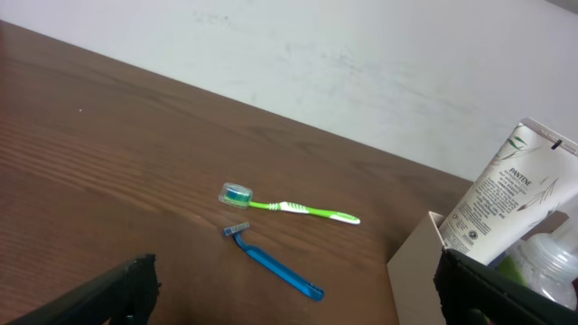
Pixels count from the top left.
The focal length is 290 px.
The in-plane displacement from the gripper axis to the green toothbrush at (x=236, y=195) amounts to 0.064 m left and 0.111 m down.
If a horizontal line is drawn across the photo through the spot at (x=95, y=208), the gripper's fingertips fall below it.
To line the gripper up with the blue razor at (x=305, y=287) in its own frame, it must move 0.158 m down.
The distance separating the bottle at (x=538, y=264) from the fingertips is 0.258 m.
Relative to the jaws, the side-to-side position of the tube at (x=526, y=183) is 0.186 m right.
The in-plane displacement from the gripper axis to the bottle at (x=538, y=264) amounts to 0.206 m right and 0.110 m down.
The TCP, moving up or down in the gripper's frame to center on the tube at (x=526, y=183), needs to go 0.043 m down.
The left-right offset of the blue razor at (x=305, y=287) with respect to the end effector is 0.014 m right.
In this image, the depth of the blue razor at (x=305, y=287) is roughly 0.280 m.
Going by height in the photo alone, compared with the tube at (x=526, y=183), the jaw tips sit lower.
